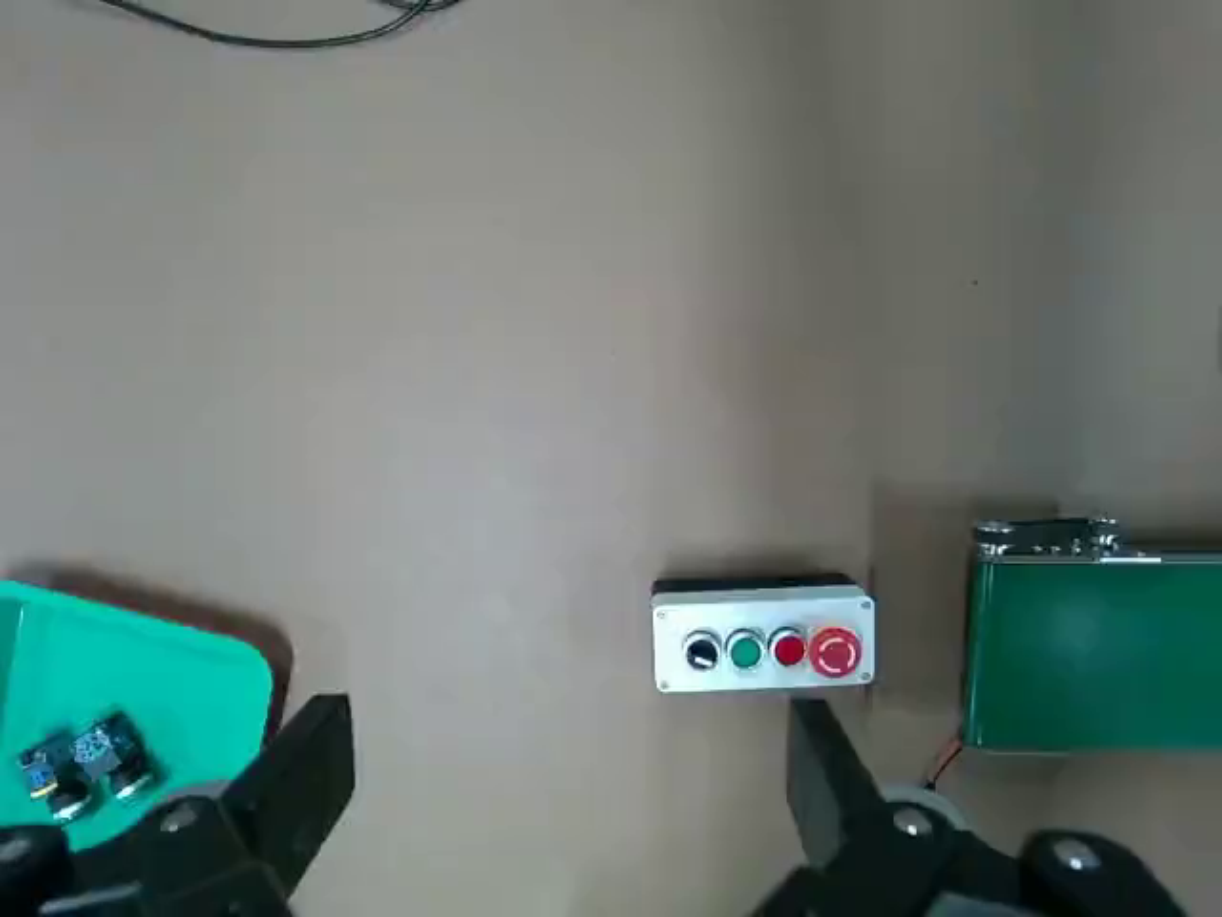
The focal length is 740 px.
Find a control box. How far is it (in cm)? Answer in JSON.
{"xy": [722, 639], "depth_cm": 57.1}
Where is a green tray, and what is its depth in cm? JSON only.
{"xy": [83, 660], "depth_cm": 66.3}
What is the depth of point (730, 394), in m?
0.614
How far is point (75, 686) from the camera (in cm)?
66.6
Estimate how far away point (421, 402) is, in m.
0.622
